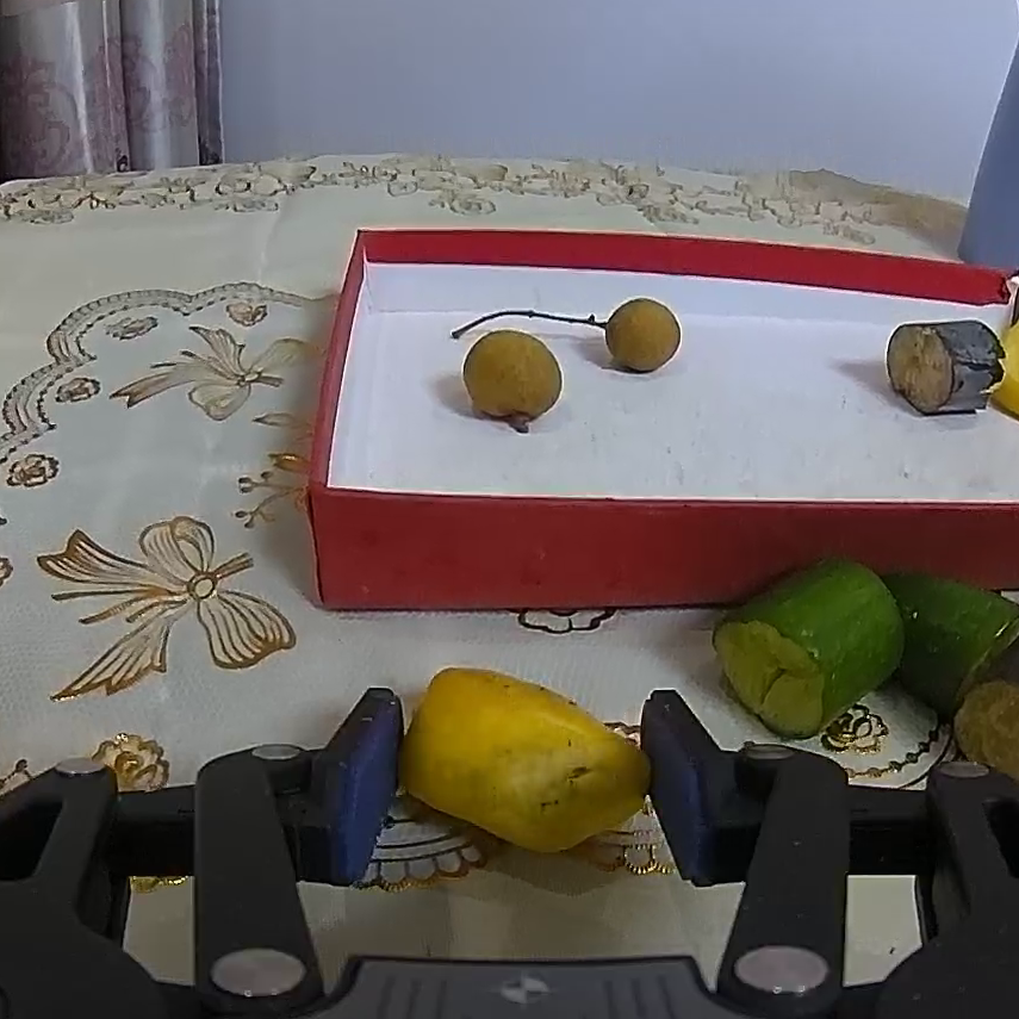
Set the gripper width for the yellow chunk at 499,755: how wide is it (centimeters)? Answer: 2.6 cm
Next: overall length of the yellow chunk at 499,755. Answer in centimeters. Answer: 4.0 cm
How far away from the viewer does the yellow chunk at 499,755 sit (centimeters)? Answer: 13.8 cm
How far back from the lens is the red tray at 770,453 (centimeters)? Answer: 28.5 cm
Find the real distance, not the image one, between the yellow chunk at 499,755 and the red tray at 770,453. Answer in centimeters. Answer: 17.8 cm
